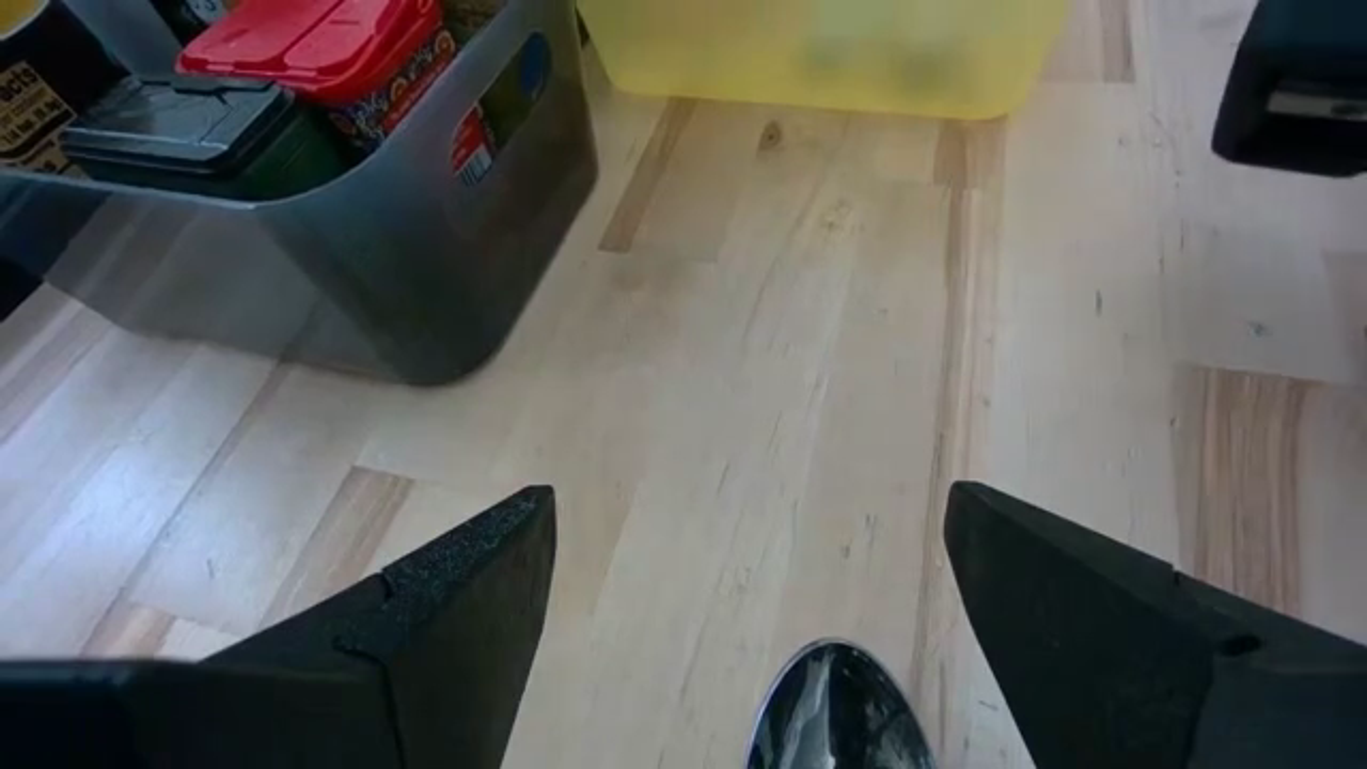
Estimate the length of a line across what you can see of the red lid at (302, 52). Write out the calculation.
Real size ≈ 6.3 cm
Edges: (182, 52), (411, 52)
Size in pixels = 411 - 182 = 229 px
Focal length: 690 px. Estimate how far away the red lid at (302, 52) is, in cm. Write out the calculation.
Distance = focal length * real size / size in pixels = 690 * 6.3 / 229 = 19.0 cm
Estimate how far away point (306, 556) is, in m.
0.189
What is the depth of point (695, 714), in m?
0.153
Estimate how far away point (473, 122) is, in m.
0.186
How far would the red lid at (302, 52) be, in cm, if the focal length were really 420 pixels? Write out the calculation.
Distance = focal length * real size / size in pixels = 420 * 6.3 / 229 = 11.6 cm
